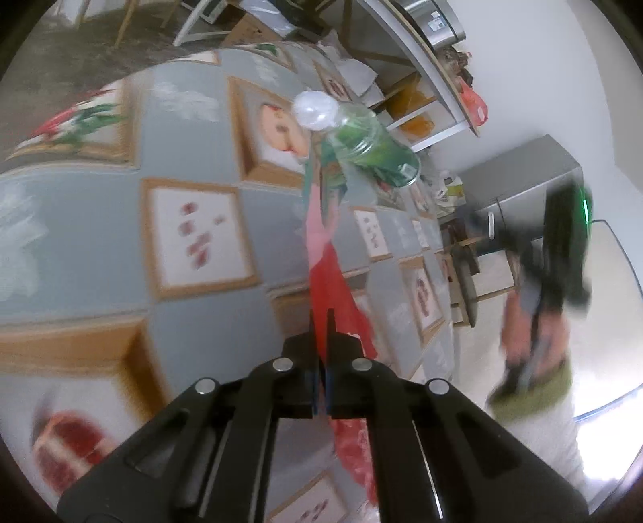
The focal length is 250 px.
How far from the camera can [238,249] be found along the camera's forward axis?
0.471ft

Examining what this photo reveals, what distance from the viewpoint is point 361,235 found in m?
0.268

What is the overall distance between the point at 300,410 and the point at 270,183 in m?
0.161

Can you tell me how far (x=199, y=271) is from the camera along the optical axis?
11.9 cm

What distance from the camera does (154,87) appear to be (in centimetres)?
11.4

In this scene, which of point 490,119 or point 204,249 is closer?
point 204,249

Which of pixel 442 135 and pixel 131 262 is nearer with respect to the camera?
pixel 131 262

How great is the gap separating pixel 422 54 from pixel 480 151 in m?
1.719

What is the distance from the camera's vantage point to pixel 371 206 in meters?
0.315

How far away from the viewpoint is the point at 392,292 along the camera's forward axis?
280 millimetres

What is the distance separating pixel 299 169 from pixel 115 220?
16.4cm

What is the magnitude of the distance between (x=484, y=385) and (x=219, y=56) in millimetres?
1824

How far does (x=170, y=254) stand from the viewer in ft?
0.357

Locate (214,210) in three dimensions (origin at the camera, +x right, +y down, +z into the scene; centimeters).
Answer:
(-6.6, -2.8, 13.8)

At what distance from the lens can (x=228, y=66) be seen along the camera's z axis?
18.2 centimetres

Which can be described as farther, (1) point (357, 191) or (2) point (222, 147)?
(1) point (357, 191)

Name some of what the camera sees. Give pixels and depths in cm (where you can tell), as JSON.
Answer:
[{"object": "table", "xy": [193, 290], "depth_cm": 11.3}, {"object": "green plastic bottle", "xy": [370, 148]}, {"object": "red snack wrapper", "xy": [328, 281]}]

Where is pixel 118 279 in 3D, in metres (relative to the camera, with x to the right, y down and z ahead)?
(-0.094, 0.011, 0.083)
